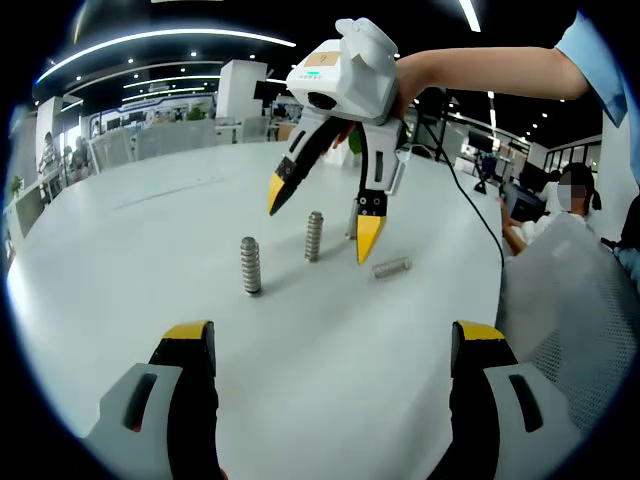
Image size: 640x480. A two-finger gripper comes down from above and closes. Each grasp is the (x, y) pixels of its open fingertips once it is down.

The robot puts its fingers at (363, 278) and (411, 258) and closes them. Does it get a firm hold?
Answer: Yes

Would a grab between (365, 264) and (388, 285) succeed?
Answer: Yes

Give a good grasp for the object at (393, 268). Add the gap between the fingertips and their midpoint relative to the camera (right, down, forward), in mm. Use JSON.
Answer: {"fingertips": [[377, 258], [407, 282]], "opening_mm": 50, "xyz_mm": [75, 44, 240]}

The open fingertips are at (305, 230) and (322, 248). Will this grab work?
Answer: Yes

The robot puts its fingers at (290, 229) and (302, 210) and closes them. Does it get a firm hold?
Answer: No

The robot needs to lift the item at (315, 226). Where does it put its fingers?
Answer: [[300, 238], [327, 240]]

